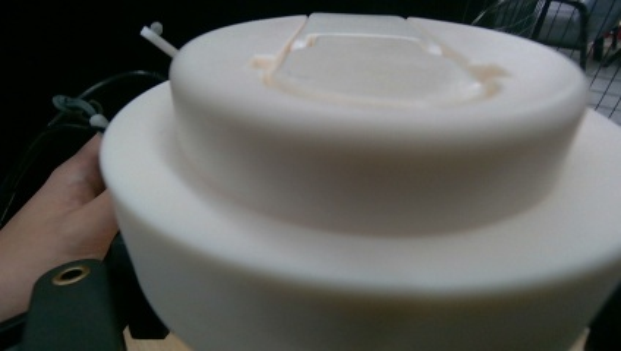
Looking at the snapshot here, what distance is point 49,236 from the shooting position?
163 mm

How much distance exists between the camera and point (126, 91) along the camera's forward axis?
21.8cm

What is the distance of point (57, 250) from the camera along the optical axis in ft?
0.53
